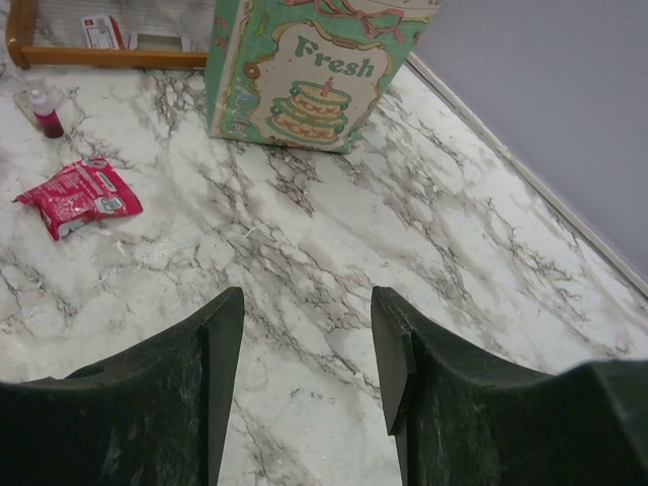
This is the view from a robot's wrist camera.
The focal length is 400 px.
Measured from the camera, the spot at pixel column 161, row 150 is 0.478m away.
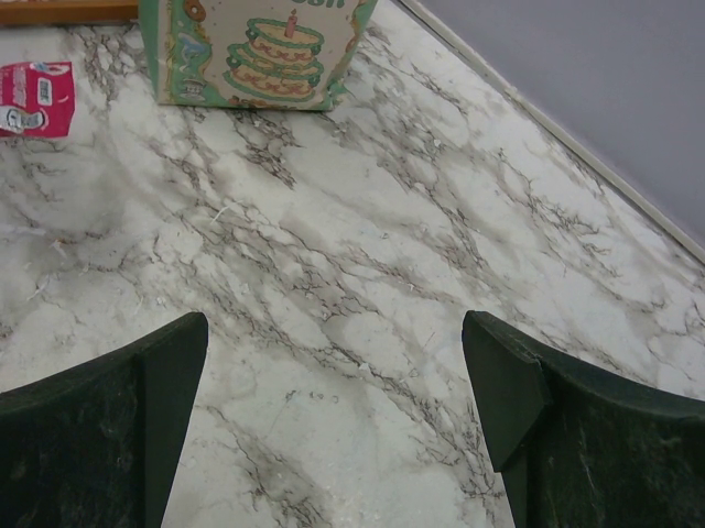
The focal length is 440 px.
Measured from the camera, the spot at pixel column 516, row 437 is 0.103m away.
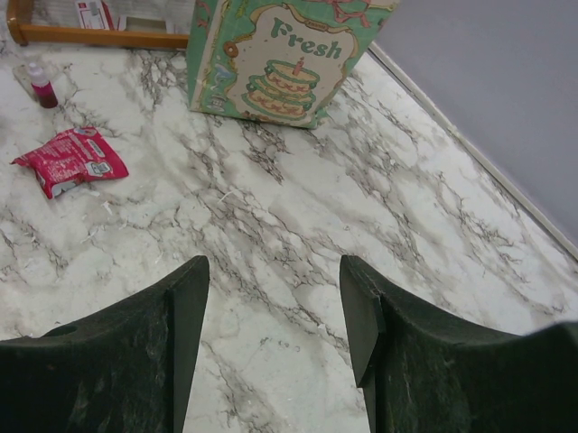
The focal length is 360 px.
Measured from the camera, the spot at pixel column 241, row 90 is 0.454m away.
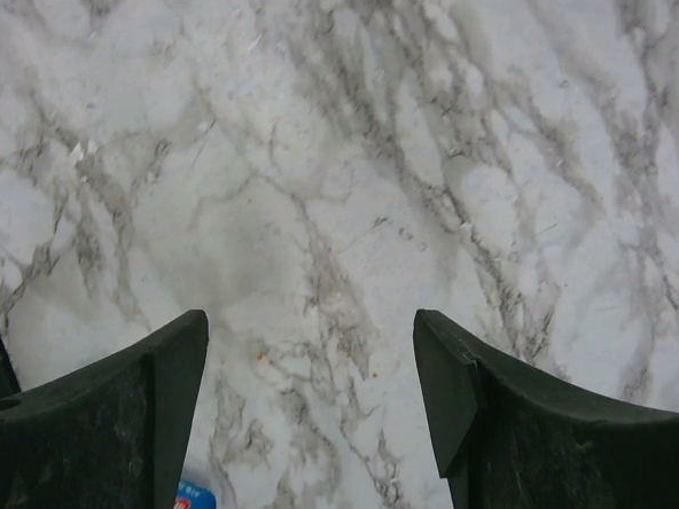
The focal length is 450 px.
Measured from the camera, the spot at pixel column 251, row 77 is 0.292m away.
